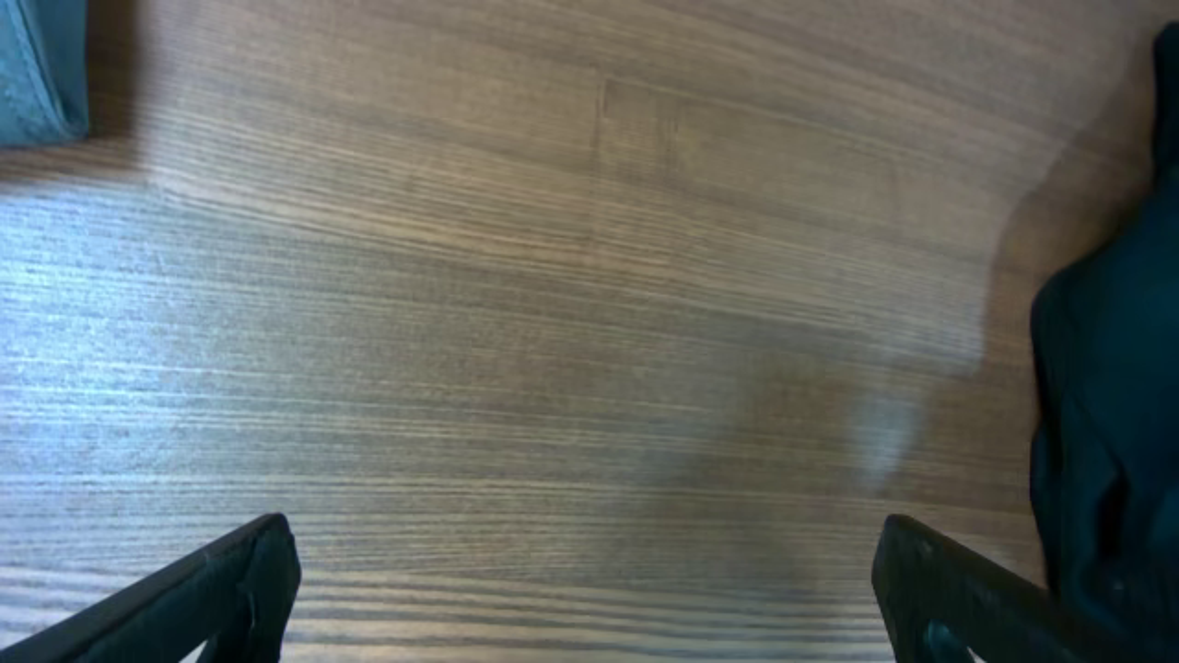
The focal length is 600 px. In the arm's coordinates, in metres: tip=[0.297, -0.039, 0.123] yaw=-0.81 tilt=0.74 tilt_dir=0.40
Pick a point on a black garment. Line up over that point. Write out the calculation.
Black garment: at (1115, 442)
Spot straight below the gripper: (475, 500)
Error right in the picture ≈ 0.302 m
Error up in the picture ≈ 0.024 m
Picture right, in the arm's axes = (cos(yaw), sin(yaw)) = (cos(-0.81), sin(-0.81)) = (0.689, -0.724)
Picture up, in the arm's axes = (-sin(yaw), cos(yaw)) = (0.724, 0.689)
Move = error right * picture right + error up * picture up = 0.302 * (0.689, -0.724) + 0.024 * (0.724, 0.689) = (0.225, -0.202) m
Target = tip + move = (0.297, -0.039) + (0.225, -0.202) = (0.522, -0.241) m
Length of the move = sqrt(0.225^2 + (-0.202)^2) = 0.302 m
Lined up before moving (within 0.02 m)? 0.302 >= 0.02, so no
